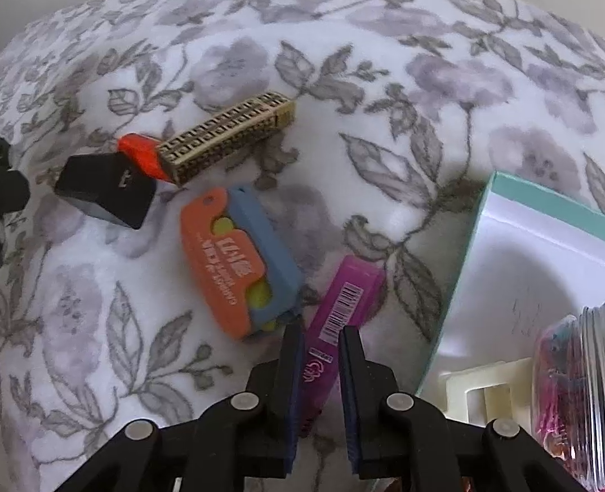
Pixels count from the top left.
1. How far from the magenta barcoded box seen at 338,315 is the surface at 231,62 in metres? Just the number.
0.195
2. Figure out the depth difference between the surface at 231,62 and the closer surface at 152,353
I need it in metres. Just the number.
0.067
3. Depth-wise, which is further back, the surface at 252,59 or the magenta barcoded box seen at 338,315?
surface at 252,59
